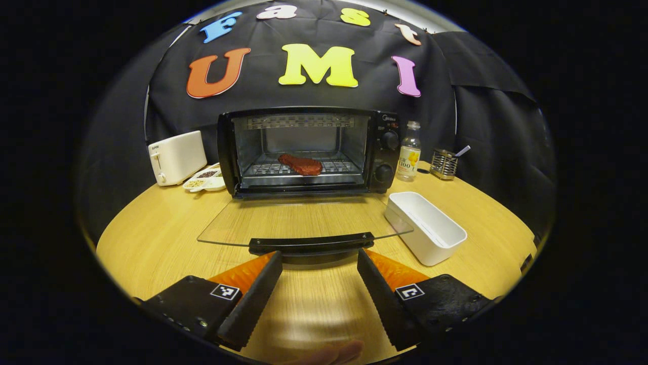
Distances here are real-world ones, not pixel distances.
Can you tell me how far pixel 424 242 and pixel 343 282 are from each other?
0.115 m

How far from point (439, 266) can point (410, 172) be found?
31.4cm

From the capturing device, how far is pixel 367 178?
31.3 cm

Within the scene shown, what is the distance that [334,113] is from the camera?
24.5cm

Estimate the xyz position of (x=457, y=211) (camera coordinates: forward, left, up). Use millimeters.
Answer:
(278, -321, -69)

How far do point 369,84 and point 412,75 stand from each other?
305 mm

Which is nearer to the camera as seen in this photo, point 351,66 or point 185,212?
point 185,212

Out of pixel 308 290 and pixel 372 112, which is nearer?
pixel 308 290

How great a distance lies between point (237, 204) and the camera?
30.0 centimetres

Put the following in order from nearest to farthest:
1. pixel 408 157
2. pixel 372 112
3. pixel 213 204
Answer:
1. pixel 372 112
2. pixel 213 204
3. pixel 408 157

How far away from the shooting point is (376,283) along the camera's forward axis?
3.46 inches

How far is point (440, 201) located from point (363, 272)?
13.04 inches

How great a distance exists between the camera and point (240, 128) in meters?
0.267

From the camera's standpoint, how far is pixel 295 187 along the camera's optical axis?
29.8 cm

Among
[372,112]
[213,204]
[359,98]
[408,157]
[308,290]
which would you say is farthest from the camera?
[359,98]

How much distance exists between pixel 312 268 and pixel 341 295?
53mm

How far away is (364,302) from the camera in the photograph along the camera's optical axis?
0.124 meters

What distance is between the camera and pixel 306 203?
313 mm

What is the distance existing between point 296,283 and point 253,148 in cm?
34.9

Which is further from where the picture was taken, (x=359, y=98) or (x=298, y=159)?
(x=359, y=98)

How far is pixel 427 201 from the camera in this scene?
0.770 ft

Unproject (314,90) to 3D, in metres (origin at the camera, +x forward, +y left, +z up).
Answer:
(0.553, 0.032, 0.438)

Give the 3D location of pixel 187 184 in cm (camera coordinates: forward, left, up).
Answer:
(33.1, 37.0, 0.4)
